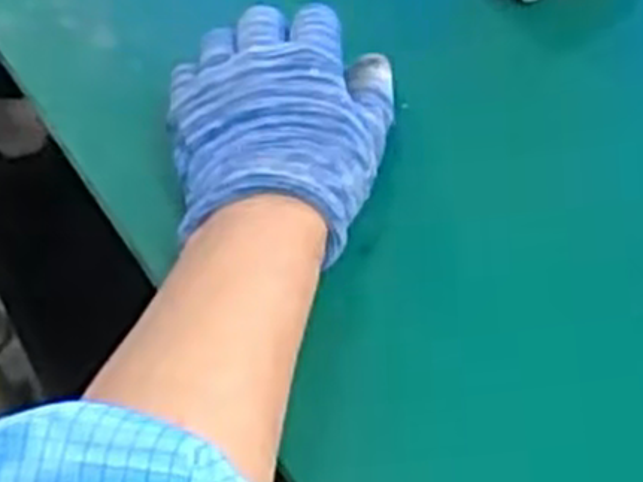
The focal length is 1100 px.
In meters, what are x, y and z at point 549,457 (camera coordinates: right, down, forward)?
(0.083, 0.078, 0.398)

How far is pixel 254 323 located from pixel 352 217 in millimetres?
102

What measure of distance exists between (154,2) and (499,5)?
189 millimetres

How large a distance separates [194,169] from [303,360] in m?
0.097

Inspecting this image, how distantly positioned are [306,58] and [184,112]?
0.057 m

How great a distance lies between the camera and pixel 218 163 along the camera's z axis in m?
0.461

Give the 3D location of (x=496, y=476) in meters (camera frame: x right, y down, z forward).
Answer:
(0.063, 0.085, 0.398)

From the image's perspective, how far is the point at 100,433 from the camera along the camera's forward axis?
0.288 m

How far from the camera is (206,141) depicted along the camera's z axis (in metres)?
0.471

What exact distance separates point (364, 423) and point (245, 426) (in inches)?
3.22

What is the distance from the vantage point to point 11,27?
0.609 m

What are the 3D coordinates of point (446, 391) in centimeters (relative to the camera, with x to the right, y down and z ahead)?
(4.8, 5.7, 42.3)

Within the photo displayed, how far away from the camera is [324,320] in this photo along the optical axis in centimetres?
44.8

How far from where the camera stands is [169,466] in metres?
0.281

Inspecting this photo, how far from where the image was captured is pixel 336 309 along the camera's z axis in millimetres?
452

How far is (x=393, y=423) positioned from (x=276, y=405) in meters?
0.064

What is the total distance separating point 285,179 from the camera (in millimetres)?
439

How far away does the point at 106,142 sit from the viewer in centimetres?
54.0
